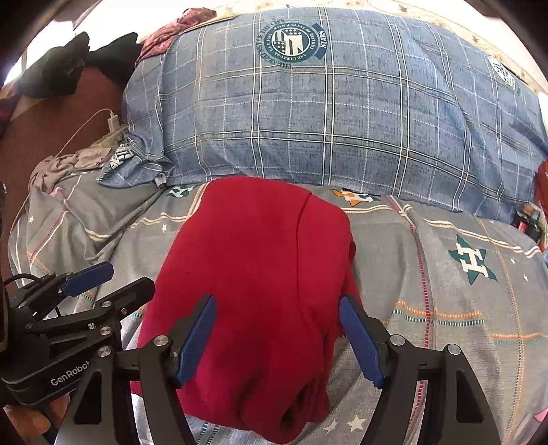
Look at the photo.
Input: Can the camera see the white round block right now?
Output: nope
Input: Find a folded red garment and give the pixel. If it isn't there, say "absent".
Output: (253, 284)
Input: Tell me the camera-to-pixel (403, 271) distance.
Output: about 22.1 cm
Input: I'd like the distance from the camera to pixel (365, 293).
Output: about 21.2 cm
